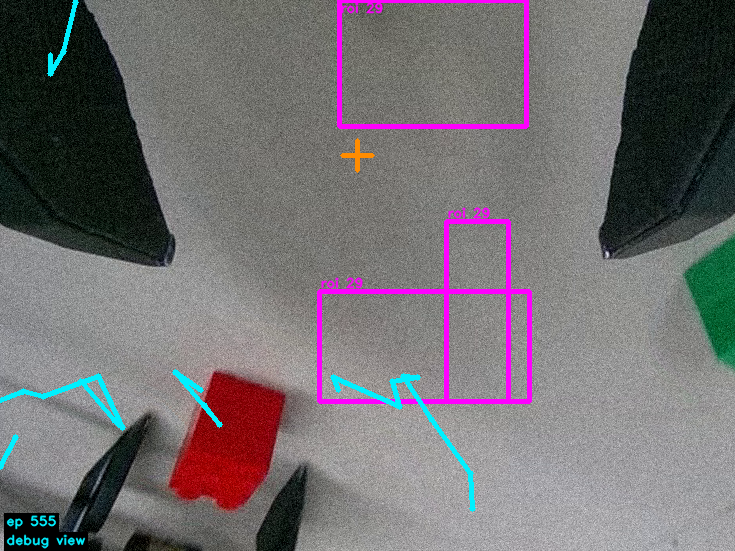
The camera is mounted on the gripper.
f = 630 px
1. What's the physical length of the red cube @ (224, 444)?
4.6 cm
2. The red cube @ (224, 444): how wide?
3.3 cm
